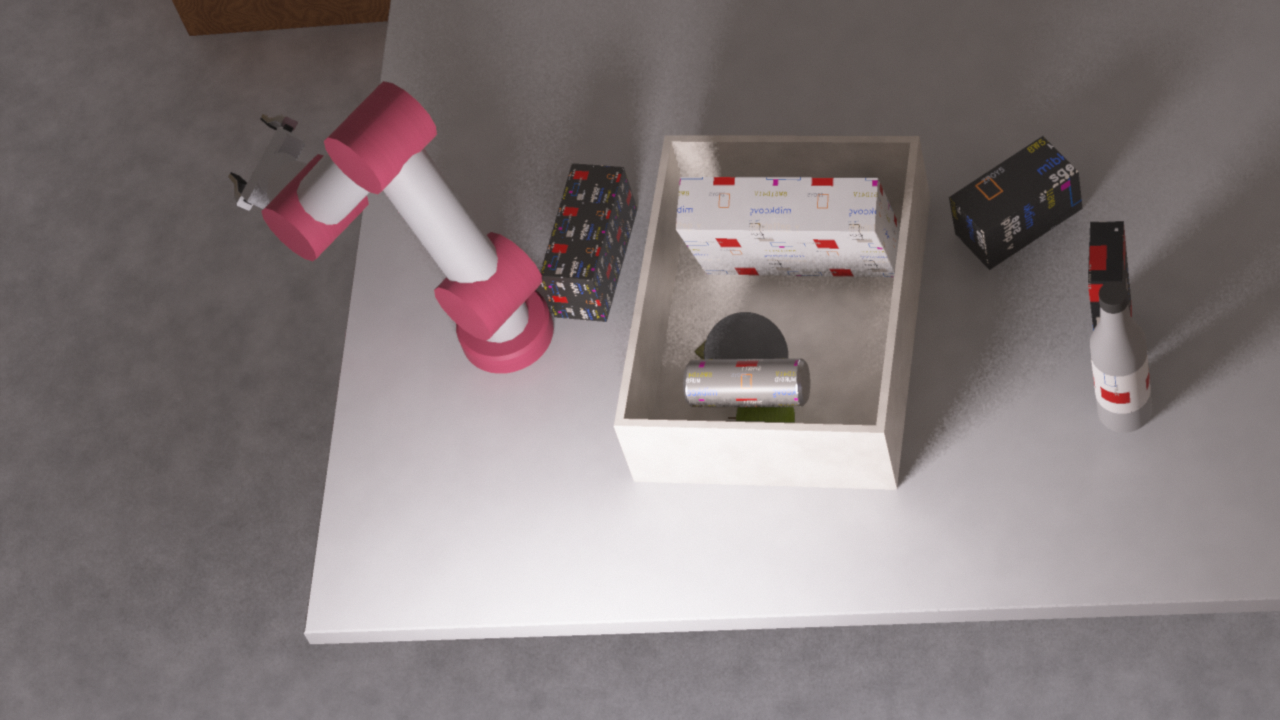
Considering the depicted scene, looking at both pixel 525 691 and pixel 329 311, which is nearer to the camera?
pixel 525 691

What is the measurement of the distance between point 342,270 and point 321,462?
1.187 ft

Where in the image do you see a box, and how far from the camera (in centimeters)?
[788, 226], 333.9 centimeters

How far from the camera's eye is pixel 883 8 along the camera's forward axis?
3706 millimetres

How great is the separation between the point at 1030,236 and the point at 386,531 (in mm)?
816

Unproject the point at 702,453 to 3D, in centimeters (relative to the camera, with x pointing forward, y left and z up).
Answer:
(332.1, -6.9, -10.4)

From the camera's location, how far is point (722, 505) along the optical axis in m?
3.357

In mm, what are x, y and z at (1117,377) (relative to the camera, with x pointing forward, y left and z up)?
(3218, -513, -19)

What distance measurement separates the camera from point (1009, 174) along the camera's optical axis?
3439mm

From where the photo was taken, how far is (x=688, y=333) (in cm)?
349.0

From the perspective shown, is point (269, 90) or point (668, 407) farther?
point (269, 90)

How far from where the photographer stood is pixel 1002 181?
3.436 m

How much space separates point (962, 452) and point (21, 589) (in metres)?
1.840

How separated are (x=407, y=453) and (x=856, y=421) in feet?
1.721

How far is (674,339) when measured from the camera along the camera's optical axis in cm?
349.0

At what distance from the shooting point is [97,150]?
5.065 m

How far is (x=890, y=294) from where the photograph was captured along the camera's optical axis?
3467mm

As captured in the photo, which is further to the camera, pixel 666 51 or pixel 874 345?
pixel 666 51
